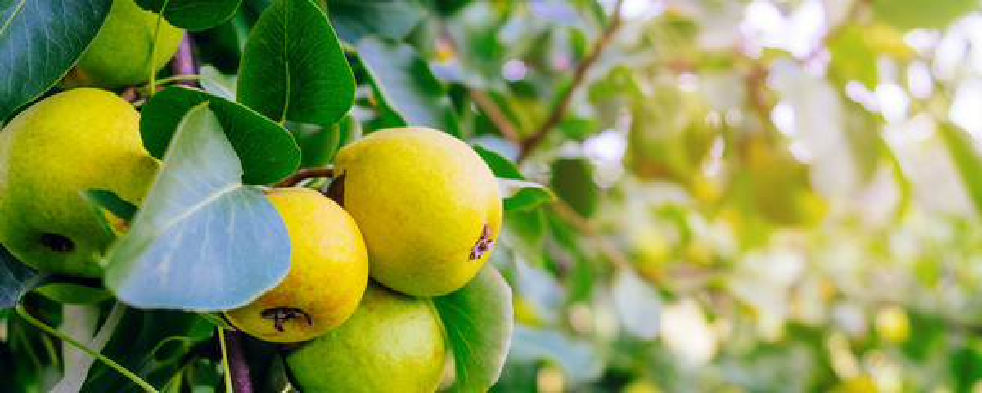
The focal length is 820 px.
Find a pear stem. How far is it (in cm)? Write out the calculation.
Position in the image: (306, 176)
Endpoints: (274, 185), (333, 167)
Span in pixels = sqrt((333 - 274)^2 + (185 - 167)^2) = 62 px
Actual span: about 2.7 cm
Depth = focal length * actual span / span in pixels = 820 * 2.7 / 62 = 35.7 cm
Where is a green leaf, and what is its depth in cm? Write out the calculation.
Position in the image: (200, 230)
Endpoints: (180, 308), (216, 117)
Span in pixels = sqrt((216 - 180)^2 + (308 - 117)^2) = 194 px
Actual span: about 6.2 cm
Depth = focal length * actual span / span in pixels = 820 * 6.2 / 194 = 26.2 cm
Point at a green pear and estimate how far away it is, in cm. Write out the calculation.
Position in the image: (419, 207)
Endpoints: (365, 136), (472, 277)
Span in pixels = sqrt((472 - 365)^2 + (277 - 136)^2) = 177 px
Actual span: about 7.0 cm
Depth = focal length * actual span / span in pixels = 820 * 7.0 / 177 = 32.4 cm
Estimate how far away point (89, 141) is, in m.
0.31
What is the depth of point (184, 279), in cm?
24.8
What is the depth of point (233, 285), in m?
0.26
